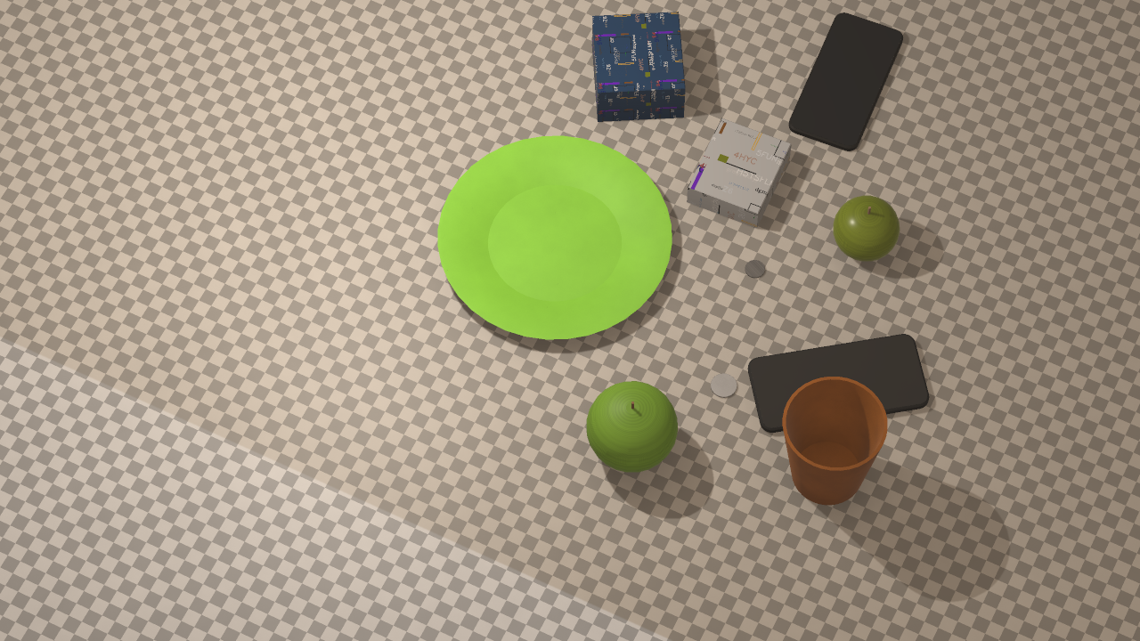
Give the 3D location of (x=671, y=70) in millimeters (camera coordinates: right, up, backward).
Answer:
(96, 236, -3008)

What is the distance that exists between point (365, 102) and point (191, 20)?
0.20 meters

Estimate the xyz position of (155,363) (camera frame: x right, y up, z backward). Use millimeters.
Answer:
(-380, -40, -2924)

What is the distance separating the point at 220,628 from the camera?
2.80 meters

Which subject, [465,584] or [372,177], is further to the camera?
[372,177]

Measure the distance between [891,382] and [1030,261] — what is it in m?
0.19

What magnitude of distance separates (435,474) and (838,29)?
1.989 ft

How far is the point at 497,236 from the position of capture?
9.781 ft

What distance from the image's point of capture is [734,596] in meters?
2.81

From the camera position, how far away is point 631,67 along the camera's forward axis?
301.0 centimetres

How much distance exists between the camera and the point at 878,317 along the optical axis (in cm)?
294.4

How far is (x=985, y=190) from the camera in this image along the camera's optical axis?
3008mm

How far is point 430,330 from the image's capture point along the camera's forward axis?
9.642ft

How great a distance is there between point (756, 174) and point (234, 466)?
0.56 meters

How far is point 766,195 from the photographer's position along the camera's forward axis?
9.753 ft
